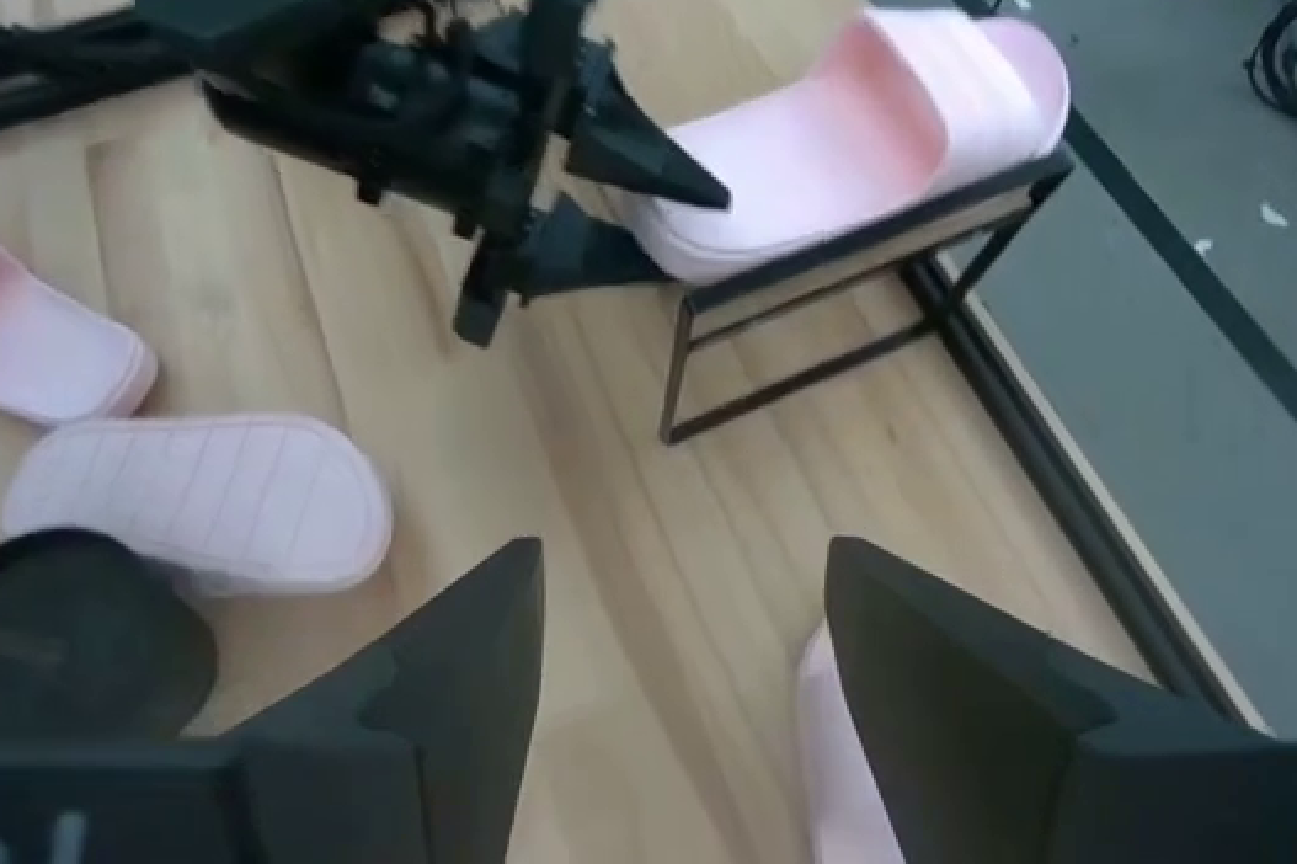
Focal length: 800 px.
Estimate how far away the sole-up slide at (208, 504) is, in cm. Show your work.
True span ≈ 22.3 cm
Endpoints: (6, 504), (390, 504)
Span in pixels = 390 - 6 = 384 px
Distance = focal length × true span / span in pixels = 800 × 22.3 / 384 = 46.5 cm
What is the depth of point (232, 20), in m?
0.227
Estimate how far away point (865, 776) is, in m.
0.378
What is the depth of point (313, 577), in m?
0.409
